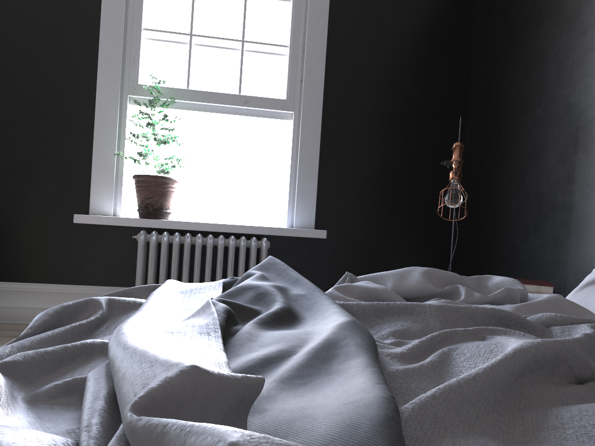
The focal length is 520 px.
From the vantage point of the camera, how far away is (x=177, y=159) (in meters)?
4.22

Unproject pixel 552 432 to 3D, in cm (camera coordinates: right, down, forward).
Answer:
(37, 29, 75)

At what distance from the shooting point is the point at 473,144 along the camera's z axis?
15.1ft

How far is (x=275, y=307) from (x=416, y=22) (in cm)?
415

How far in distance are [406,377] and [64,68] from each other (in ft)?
13.8

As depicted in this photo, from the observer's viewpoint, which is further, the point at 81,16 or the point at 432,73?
the point at 432,73

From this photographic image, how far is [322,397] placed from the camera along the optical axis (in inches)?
27.4

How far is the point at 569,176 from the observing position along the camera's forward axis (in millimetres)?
3332

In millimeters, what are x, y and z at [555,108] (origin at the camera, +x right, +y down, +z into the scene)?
(1759, -852, 3508)

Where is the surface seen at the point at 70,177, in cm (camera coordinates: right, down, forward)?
(-186, -45, 422)

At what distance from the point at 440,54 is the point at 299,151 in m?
1.63

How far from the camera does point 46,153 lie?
4188mm

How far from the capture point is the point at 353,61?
4.57 meters

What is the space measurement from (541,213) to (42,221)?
3827mm

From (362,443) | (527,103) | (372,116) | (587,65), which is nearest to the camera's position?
(362,443)

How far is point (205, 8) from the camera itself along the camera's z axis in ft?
14.0

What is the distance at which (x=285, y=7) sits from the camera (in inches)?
173

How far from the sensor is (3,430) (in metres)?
0.53

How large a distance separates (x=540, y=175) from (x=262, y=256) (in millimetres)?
2133

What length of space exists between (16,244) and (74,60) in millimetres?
1575

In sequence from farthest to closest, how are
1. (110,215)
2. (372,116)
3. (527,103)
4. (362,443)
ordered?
(372,116), (110,215), (527,103), (362,443)

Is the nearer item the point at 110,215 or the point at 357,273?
the point at 110,215

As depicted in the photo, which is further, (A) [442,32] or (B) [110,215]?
(A) [442,32]
